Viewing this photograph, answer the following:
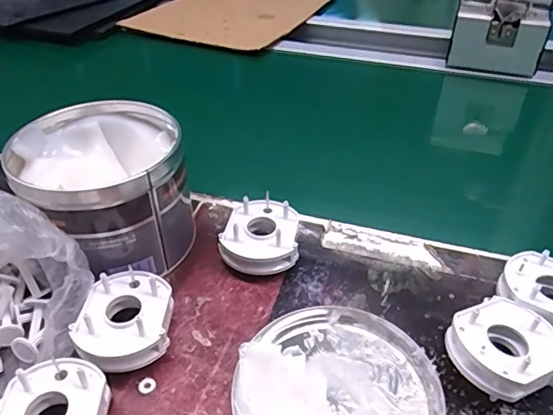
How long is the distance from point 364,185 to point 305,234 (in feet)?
2.150

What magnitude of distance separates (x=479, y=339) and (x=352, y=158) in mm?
747

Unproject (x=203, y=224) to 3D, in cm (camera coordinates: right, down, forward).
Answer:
(-6.7, 1.5, 45.0)

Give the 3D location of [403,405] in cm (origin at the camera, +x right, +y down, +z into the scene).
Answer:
(8.1, 12.6, 31.2)

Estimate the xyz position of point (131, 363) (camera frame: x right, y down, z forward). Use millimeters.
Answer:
(-94, 101, 318)

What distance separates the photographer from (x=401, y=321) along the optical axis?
1.191 feet

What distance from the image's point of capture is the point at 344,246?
42.7 cm

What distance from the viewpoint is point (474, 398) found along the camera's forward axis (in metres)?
0.316

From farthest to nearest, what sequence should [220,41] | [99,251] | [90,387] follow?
1. [220,41]
2. [99,251]
3. [90,387]

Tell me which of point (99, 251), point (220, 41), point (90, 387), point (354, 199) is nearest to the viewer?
point (90, 387)

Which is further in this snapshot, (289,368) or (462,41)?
(462,41)

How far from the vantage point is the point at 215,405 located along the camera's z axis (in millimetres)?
313

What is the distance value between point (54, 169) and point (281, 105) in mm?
626

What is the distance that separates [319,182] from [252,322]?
738mm

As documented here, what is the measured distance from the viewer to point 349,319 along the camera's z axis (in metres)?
0.360

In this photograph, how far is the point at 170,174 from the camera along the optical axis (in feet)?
1.172

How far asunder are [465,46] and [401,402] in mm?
570

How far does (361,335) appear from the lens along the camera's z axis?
1.155ft

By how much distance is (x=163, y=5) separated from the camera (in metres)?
0.940

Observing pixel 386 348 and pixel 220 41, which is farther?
pixel 220 41

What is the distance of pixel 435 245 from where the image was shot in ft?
1.404

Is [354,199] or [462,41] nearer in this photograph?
[462,41]

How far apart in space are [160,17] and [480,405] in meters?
0.833
